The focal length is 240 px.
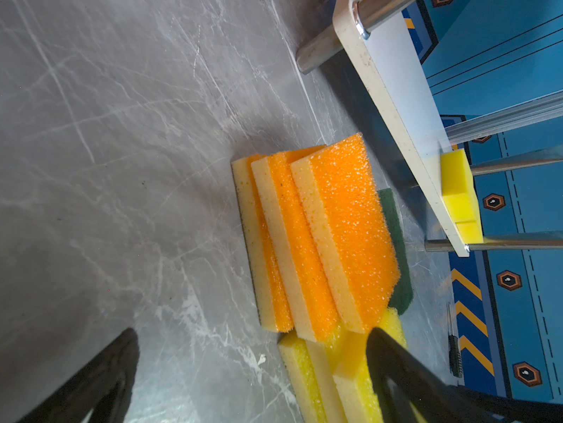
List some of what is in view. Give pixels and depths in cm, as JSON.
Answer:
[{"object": "yellow sponges", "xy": [305, 378], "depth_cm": 17.9}]

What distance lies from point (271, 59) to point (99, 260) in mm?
211

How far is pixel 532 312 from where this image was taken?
647 mm

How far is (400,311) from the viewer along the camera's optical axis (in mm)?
240

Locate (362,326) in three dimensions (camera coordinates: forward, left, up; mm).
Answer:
(162, -51, -70)

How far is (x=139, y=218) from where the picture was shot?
0.390 feet

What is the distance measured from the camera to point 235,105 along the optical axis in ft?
0.596

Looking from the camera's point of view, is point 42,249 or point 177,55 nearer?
point 42,249

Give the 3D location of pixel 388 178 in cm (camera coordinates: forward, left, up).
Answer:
(42.6, -17.8, 5.2)

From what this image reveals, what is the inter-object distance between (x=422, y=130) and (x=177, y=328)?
1.223ft

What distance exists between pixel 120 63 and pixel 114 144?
0.146ft

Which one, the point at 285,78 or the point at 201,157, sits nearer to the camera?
the point at 201,157

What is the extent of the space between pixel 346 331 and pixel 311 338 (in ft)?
0.097

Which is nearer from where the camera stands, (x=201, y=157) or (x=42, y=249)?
(x=42, y=249)

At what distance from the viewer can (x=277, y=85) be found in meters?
0.225

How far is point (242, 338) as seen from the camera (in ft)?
0.527

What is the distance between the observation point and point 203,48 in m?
0.165

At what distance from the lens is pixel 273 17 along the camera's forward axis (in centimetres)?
23.4
